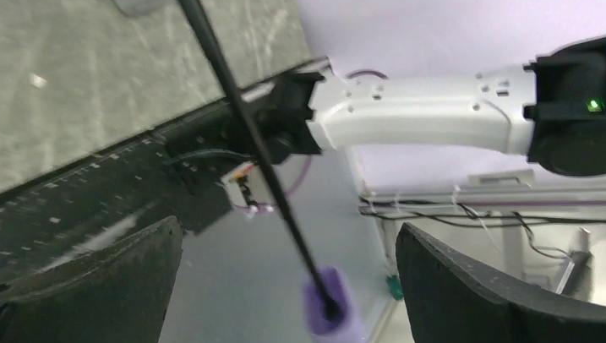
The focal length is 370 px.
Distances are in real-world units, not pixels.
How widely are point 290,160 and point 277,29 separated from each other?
0.209m

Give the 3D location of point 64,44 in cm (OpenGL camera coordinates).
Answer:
(-21.8, 11.6, -33.4)

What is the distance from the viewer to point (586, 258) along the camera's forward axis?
0.440 meters

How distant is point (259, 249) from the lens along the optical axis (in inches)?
19.84

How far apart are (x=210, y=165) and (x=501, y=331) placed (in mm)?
404

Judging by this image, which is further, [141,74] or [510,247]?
[510,247]

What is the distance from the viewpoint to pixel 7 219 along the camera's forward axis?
28.8cm

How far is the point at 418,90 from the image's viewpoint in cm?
32.4

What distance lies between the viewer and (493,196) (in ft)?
2.027

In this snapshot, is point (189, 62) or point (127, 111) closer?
point (127, 111)

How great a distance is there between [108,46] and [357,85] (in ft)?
0.826

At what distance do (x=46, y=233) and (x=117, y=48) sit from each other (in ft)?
0.631

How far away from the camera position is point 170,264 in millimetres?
133

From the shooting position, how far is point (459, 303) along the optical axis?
0.086 meters

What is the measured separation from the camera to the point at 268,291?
51.5 cm

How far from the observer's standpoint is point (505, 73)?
30.2cm

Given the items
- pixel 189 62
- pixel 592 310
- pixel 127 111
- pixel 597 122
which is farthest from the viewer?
pixel 189 62

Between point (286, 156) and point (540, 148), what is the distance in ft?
0.766

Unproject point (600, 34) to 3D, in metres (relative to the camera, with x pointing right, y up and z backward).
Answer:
(0.386, 0.178, -0.473)

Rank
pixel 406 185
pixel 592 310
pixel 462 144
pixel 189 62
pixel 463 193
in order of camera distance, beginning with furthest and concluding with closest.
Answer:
pixel 406 185, pixel 463 193, pixel 189 62, pixel 462 144, pixel 592 310

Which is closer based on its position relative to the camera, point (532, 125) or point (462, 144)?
point (532, 125)

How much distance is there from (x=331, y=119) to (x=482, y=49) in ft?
1.111

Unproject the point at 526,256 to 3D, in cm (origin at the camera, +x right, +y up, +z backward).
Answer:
(40.3, -15.3, -64.9)
